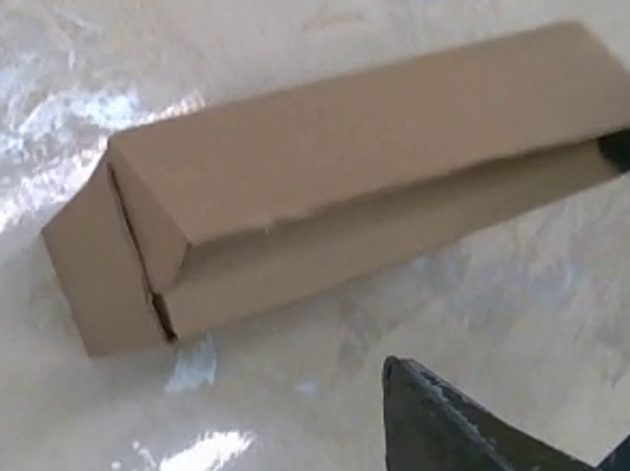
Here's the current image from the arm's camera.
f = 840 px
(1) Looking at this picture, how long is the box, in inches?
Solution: 8.0 inches
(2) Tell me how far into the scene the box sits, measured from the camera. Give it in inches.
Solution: 7.9 inches
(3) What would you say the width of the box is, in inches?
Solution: 2.2 inches
